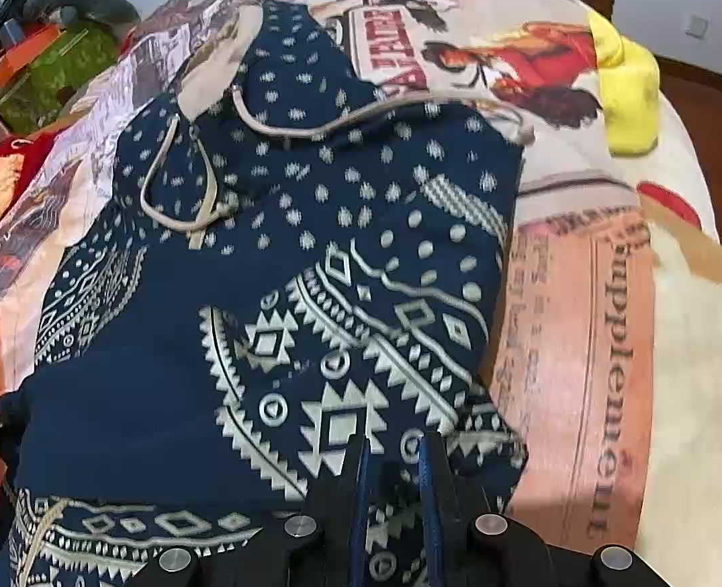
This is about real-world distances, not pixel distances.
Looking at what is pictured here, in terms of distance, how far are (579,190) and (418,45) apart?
8.29 inches

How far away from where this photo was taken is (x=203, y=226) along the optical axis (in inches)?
11.59

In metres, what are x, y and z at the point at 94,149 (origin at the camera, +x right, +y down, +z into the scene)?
(-0.332, -0.186, 0.414)

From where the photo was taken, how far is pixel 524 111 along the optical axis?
0.911ft

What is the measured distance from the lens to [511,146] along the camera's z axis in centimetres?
21.7

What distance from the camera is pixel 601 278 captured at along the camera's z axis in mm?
176

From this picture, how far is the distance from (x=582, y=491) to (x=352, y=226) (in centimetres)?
18.6

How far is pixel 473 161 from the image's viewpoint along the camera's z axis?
21.7 centimetres

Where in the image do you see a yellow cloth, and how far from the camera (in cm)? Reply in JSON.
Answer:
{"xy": [624, 79], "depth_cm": 29.3}

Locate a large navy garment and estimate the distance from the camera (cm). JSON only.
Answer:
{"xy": [295, 286], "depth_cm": 22.5}

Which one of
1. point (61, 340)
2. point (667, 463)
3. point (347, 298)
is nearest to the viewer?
point (667, 463)

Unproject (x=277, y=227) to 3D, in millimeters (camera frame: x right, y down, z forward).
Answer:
(-54, -43, 264)

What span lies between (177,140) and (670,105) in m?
0.563

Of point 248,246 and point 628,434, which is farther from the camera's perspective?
point 248,246

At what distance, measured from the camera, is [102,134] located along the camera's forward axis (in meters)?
0.480

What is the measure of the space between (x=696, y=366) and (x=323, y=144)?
10.17 inches

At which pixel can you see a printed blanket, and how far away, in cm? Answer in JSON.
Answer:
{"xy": [591, 300], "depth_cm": 17.3}

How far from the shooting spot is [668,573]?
107mm

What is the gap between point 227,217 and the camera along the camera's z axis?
0.288 m

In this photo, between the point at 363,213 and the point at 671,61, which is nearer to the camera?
the point at 363,213
